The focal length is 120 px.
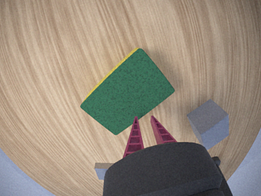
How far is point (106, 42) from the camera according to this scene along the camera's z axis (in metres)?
0.14

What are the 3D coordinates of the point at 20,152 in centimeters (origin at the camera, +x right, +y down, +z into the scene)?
(-36.8, 17.9, 24.7)

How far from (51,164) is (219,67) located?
0.47 m

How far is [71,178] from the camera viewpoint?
29.7cm

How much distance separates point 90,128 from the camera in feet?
0.66

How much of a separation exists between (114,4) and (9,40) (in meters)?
0.20

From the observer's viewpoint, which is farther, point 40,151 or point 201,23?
point 40,151

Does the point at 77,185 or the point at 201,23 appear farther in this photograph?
the point at 77,185

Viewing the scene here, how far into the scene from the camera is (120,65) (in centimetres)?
11.9

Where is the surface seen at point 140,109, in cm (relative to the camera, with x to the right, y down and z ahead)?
(1.2, 1.3, 14.2)

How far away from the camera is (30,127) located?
0.20 m

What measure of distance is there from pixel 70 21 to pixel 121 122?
0.512 ft

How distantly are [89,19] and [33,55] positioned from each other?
10.8 centimetres

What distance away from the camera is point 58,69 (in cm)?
15.4

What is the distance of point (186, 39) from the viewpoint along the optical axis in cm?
14.4

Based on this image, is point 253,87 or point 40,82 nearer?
point 40,82

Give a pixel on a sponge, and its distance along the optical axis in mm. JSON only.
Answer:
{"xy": [127, 92], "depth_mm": 131}

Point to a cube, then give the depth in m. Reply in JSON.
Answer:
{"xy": [209, 123], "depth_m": 0.152}

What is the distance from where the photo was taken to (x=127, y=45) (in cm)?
14.7
